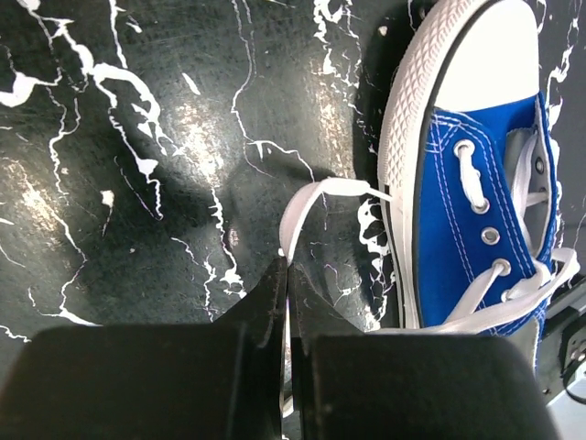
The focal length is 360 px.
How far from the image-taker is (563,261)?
18.7 cm

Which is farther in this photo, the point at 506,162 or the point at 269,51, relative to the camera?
the point at 506,162

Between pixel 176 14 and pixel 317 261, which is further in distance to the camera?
pixel 317 261

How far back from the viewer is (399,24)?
18.4 cm

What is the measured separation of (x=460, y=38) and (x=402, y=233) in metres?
0.101

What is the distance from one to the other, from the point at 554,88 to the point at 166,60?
26.7 cm

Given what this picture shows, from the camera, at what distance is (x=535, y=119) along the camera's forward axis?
7.18 inches

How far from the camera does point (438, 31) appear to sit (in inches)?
6.37

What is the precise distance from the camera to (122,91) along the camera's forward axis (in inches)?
5.49

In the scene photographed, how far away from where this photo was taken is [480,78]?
0.167m

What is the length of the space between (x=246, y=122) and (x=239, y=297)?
0.092 m

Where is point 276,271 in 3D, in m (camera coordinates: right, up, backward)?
(-0.006, -0.017, -0.124)

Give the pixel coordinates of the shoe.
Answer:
(466, 182)

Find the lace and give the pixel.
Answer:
(312, 197)

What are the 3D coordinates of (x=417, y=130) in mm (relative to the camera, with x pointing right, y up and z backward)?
(60, 45, -175)

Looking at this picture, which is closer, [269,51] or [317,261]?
[269,51]

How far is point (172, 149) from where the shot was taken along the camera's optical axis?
0.508 feet

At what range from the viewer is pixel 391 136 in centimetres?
18.3

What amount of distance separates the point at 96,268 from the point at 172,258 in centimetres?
3.2
